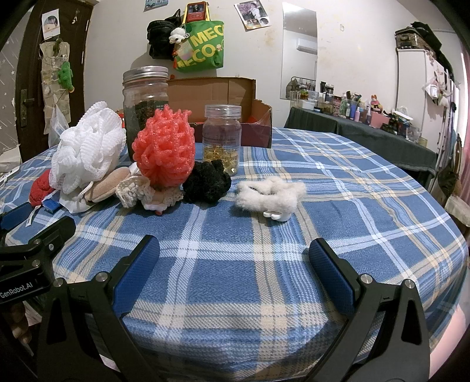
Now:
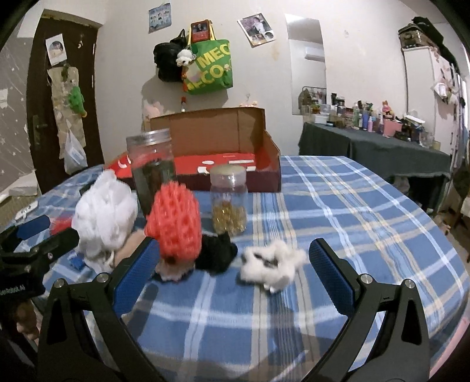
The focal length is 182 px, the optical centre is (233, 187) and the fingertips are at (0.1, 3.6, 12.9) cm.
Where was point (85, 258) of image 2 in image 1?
[60, 198]
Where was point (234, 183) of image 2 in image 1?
[229, 115]
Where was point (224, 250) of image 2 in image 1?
[218, 177]
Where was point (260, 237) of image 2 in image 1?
[253, 176]
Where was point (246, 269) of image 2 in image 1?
[242, 196]
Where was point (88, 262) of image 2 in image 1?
[63, 202]
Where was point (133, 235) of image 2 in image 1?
[117, 169]
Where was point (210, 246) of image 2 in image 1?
[202, 171]
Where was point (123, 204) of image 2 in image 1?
[112, 133]
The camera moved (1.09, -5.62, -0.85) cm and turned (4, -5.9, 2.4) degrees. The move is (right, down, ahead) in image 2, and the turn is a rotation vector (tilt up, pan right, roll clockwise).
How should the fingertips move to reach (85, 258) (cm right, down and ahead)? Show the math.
Same point in image 1: (60, 198)
Lens distortion: too large to triangulate
Depth ≈ 14.9 cm
Right of the camera ≈ -17.6 cm
Down from the camera ≈ 8.5 cm
From the fingertips = (right, down, depth) − fingertips = (-17.6, 8.5, 14.9) − (0.1, 3.6, 12.9) = (-17.7, 4.9, 2.0) cm
Between the fingers? no
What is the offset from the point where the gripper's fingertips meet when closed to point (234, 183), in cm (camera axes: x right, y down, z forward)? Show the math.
Same point in image 1: (229, 115)
Lens distortion: small
Corrected for the turn = (229, 115) rotated by (-4, 5.9, -2.4) degrees = (245, 129)
Parallax in y = 129 − 183 = -54 px
Pixels from centre = 129 − 187 = -58 px
Depth = (focal length × move down − pixels from centre × move ahead) ÷ parallax = (182 × (-5.62) − (-58) × (-0.85)) ÷ (-54) = (-1022.84 − 49.3) ÷ (-54) = -1072.14 ÷ (-54) = 19.9 cm
Right of the camera = (x − centre x) × depth ÷ focal length = (234 − 233) × 19.9 ÷ 182 = 0.1 cm
Down from the camera = (y − centre y) × depth ÷ focal length = (183 − 187) × 19.9 ÷ 182 = -0.4 cm
From the fingertips = (right, down, depth) − fingertips = (0.1, -0.4, 19.9) − (0.1, 3.6, 12.9) = (0.0, -4.0, 7.0) cm
Between the fingers? no
